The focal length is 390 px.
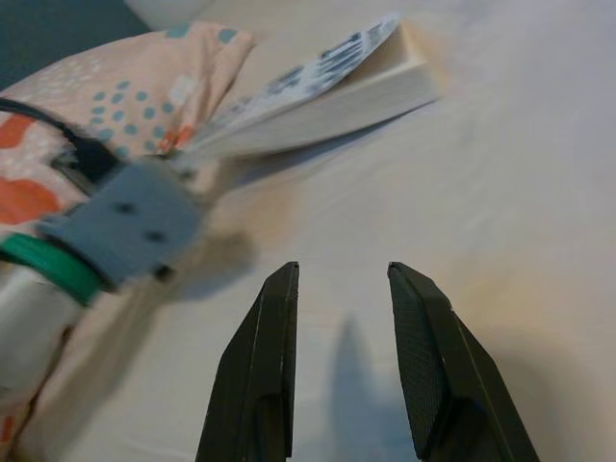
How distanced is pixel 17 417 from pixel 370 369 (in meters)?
0.289

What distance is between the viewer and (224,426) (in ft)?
0.200

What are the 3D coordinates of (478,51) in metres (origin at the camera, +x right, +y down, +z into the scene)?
(0.101, -0.103, 0.228)

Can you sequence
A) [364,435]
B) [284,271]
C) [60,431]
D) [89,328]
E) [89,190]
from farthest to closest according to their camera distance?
1. [89,328]
2. [60,431]
3. [89,190]
4. [364,435]
5. [284,271]

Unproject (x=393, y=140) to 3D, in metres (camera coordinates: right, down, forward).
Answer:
(0.050, -0.051, 0.229)

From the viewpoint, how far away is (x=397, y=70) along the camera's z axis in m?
0.239

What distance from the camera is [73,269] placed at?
191mm

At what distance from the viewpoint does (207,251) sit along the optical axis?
0.278m

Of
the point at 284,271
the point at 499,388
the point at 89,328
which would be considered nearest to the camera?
the point at 499,388

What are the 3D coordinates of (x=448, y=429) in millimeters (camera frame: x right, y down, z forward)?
(26, 38, 71)

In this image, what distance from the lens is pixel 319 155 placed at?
265mm

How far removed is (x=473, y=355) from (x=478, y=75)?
19.1cm

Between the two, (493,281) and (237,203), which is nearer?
(493,281)

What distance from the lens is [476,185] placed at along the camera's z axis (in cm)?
17.4

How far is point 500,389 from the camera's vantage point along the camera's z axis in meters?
0.067

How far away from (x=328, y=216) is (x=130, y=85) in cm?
34.1

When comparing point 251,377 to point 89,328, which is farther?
point 89,328

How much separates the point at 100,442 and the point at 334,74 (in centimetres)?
26.6

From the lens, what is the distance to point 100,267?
0.636 feet

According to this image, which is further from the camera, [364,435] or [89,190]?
[89,190]

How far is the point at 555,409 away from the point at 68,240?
0.207m

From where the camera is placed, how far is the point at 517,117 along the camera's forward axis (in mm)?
183
